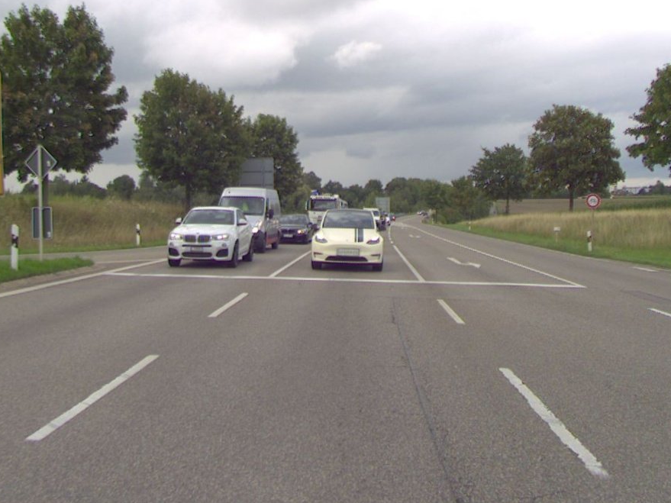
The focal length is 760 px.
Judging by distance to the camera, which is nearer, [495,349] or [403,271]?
[495,349]

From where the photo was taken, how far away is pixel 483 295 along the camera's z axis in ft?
46.5

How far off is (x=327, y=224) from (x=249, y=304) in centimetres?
1059

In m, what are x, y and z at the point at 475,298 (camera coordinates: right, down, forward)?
(2.43, 0.78, 13.58)

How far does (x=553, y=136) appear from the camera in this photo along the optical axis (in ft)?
219

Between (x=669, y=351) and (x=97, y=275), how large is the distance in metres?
11.9

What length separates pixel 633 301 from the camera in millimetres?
13846

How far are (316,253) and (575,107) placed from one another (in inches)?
2085

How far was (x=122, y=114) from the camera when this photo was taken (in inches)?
1457

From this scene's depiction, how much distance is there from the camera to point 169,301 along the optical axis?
12.0 metres

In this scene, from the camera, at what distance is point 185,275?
17.2m

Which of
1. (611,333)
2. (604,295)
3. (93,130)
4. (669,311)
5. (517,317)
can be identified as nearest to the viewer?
(611,333)

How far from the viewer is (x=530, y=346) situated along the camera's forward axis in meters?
8.64

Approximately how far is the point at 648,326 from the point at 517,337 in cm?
245

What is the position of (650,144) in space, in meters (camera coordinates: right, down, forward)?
(18.57, -6.13, 46.44)

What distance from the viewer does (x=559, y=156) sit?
66.4m

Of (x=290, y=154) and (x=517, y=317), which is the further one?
(x=290, y=154)

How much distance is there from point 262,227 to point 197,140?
84.5ft

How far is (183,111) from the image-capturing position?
51.7m

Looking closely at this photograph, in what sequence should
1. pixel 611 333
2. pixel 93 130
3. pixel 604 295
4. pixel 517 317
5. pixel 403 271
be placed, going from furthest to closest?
pixel 93 130
pixel 403 271
pixel 604 295
pixel 517 317
pixel 611 333

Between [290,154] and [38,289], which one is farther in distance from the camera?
[290,154]

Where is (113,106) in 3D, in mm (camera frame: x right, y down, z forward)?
(-11179, -6980, 36995)

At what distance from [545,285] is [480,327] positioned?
6.76m
